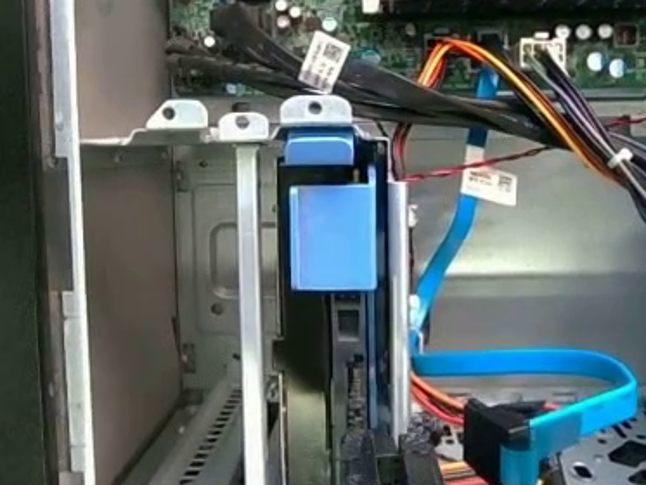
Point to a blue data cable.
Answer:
(589, 416)

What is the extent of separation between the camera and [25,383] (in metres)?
0.162

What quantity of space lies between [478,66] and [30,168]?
0.639 feet

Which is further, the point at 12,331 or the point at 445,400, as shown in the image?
the point at 445,400

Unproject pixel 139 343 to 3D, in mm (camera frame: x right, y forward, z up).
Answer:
(-71, 272, -39)

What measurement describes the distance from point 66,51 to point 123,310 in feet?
0.402

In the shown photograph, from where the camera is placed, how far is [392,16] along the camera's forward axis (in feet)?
0.957

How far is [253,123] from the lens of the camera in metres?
0.165

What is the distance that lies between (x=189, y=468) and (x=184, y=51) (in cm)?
16.0

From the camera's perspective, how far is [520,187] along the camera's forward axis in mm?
320

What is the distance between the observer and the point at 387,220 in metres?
0.179

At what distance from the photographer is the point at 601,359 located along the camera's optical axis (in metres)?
0.194

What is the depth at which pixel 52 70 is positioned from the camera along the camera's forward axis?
0.158 m

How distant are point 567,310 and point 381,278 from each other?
179 millimetres

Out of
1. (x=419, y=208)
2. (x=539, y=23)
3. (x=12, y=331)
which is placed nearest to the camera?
(x=12, y=331)

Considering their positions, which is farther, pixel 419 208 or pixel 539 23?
pixel 419 208

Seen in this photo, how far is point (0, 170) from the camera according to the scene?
155mm

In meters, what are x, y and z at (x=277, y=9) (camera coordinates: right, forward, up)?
(-0.019, 0.289, 0.100)
